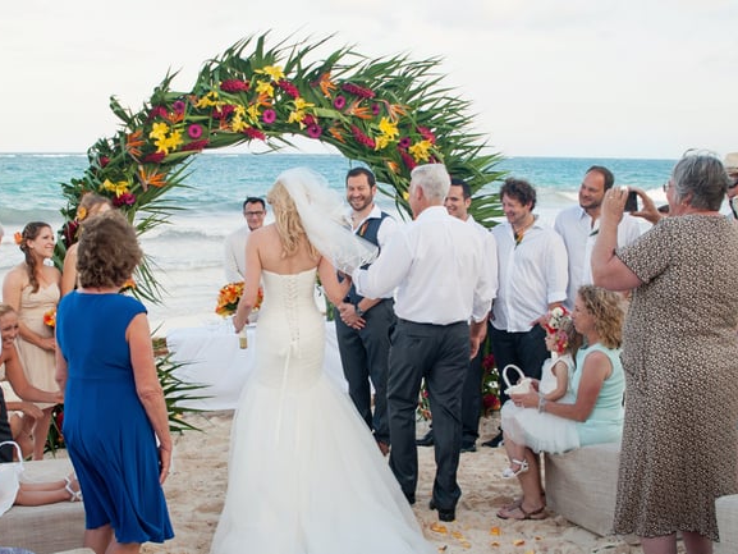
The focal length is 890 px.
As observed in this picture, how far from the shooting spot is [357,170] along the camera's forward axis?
643 centimetres

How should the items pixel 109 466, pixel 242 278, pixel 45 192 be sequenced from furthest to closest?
pixel 45 192 > pixel 242 278 > pixel 109 466

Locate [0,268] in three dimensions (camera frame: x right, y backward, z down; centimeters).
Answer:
(-778, -1882, -19)

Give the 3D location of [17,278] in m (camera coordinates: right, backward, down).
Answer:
(-2.34, -5.94, 0.01)

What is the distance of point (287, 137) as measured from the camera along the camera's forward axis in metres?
7.23

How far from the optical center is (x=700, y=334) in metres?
3.67

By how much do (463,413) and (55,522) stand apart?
3.48 meters

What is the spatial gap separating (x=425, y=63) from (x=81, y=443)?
4775mm

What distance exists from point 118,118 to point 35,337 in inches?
72.2

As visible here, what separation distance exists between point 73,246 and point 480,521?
3.28m

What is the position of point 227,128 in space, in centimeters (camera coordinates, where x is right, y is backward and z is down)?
(-110, -688, -115)

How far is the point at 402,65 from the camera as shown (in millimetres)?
7314

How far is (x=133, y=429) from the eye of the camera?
353cm

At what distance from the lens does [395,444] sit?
18.0 ft

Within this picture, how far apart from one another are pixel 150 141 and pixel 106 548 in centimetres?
378

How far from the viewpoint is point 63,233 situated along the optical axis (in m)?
6.51

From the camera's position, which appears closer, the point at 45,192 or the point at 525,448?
the point at 525,448

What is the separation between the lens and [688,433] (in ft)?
12.2

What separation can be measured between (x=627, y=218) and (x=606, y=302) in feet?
5.47

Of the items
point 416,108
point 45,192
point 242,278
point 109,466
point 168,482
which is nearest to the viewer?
point 109,466

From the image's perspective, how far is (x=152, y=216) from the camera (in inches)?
284

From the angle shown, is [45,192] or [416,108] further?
[45,192]

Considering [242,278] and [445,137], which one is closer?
[445,137]
